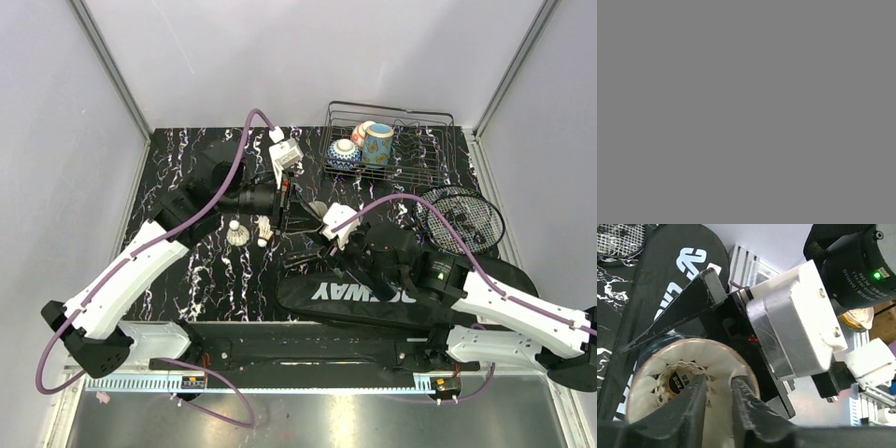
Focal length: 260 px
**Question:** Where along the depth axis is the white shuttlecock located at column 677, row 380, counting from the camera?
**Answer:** 12.8 cm

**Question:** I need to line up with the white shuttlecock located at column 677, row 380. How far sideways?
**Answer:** left 2.0 cm

